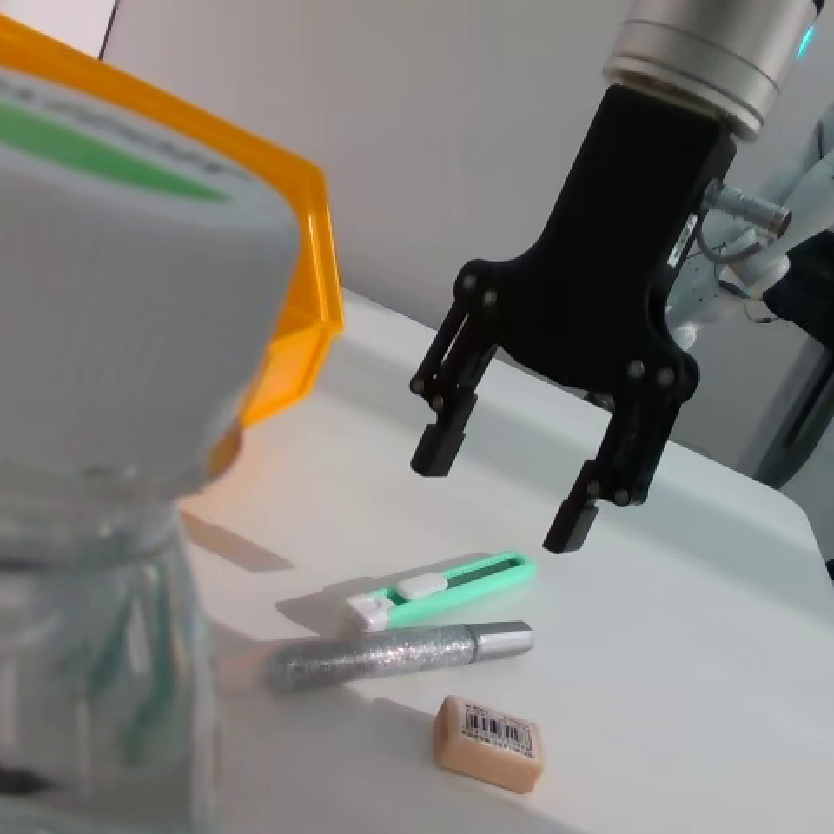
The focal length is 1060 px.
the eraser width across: 0.02 metres.
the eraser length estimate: 0.04 metres.
